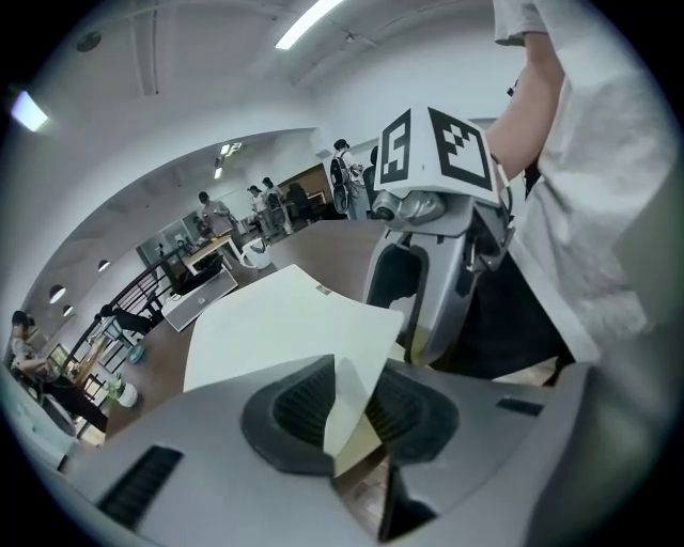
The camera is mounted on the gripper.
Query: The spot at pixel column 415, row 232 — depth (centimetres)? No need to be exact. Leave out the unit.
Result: 12
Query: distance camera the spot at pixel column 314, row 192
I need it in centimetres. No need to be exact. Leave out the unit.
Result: 395
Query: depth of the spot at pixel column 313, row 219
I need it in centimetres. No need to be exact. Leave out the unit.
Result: 376
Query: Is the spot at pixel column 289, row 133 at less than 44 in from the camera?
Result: No
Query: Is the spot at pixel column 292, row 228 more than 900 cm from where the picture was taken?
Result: No
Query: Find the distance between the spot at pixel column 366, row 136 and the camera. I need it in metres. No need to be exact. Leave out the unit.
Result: 2.23
